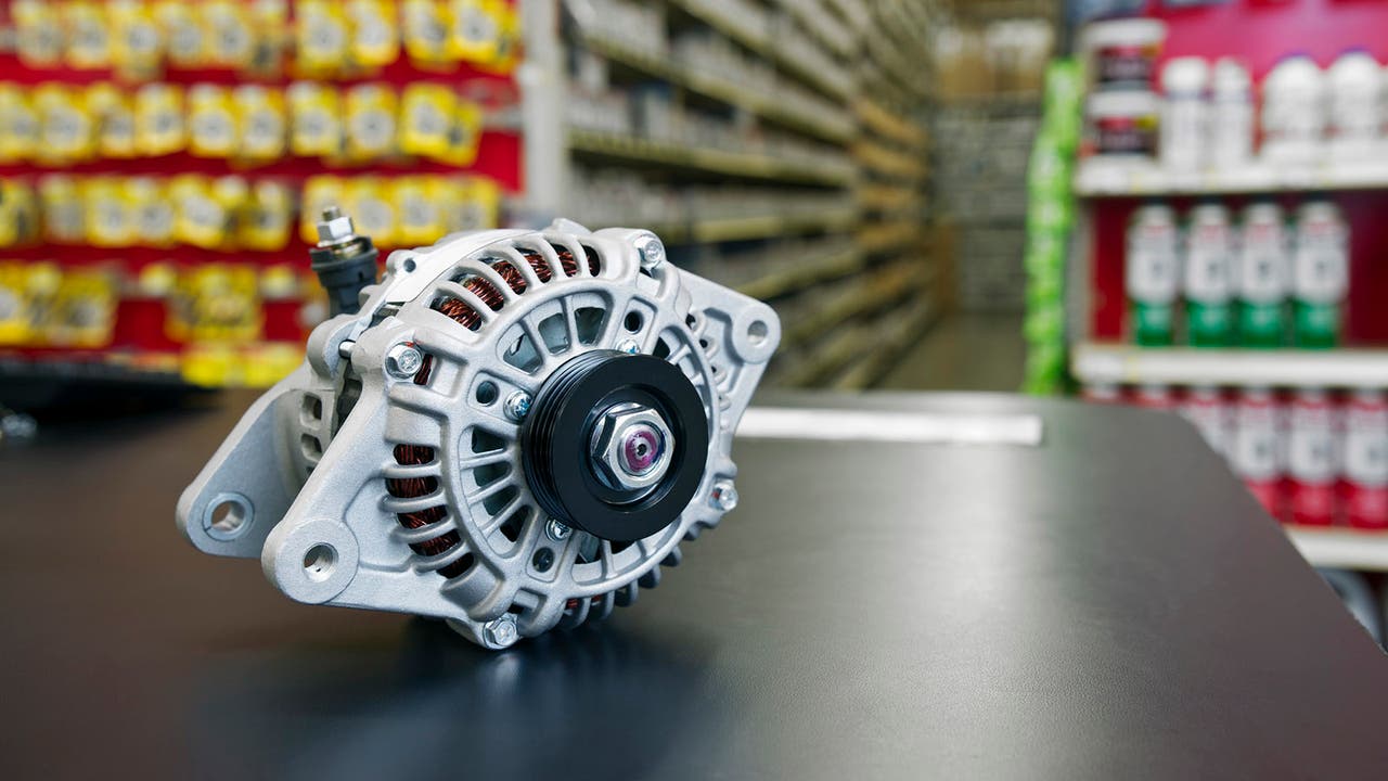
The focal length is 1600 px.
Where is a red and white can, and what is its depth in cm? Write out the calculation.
Location: (1312, 459)
Edges: (1312, 388), (1312, 525)
Apparent size = 525 - 388 = 137 px
Real size: about 19.3 cm
Depth = focal length * real size / apparent size = 1600 * 19.3 / 137 = 225.4 cm
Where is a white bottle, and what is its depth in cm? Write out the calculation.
Location: (1294, 112)
Edges: (1292, 164), (1297, 54)
Apparent size = sqrt((1297 - 1292)^2 + (164 - 54)^2) = 110 px
Real size: about 15.4 cm
Depth = focal length * real size / apparent size = 1600 * 15.4 / 110 = 224.0 cm
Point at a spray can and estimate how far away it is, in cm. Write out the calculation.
Location: (1262, 276)
Edges: (1260, 346), (1263, 202)
Apparent size = sqrt((1263 - 1260)^2 + (346 - 202)^2) = 144 px
Real size: about 20.3 cm
Depth = focal length * real size / apparent size = 1600 * 20.3 / 144 = 225.6 cm
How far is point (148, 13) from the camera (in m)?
2.903
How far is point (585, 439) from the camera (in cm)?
102.4
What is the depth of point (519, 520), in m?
1.048
